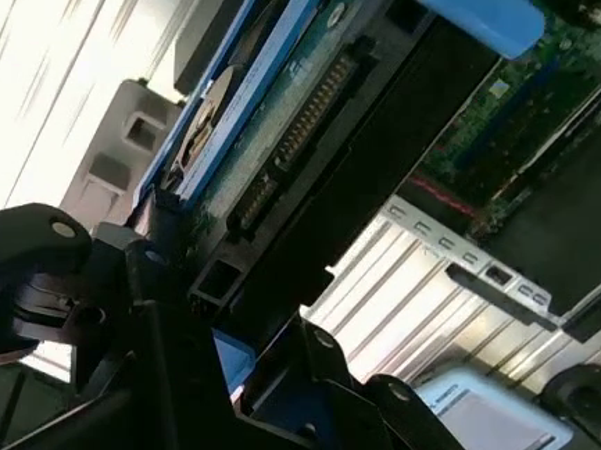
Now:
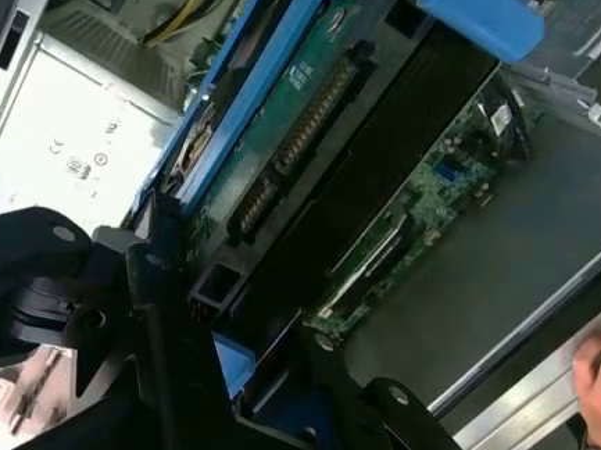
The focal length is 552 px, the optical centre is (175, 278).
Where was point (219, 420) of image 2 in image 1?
on the gripper
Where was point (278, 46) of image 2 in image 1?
moved
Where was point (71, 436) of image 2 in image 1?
on the gripper
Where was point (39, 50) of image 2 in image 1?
out of view
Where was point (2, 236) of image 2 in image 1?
on the gripper
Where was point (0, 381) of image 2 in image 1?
hidden
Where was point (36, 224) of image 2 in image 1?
on the gripper
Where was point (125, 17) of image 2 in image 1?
out of view
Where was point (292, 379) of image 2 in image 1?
on the gripper
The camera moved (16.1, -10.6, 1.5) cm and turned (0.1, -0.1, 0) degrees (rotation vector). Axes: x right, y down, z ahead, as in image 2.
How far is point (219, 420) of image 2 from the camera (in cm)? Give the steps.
Match in image 1: it moves with the camera, so can't triangulate
Depth ≈ 8.1 cm
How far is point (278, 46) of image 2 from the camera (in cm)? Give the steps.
Match in image 1: it moved, so can't triangulate
Depth ≈ 13.6 cm
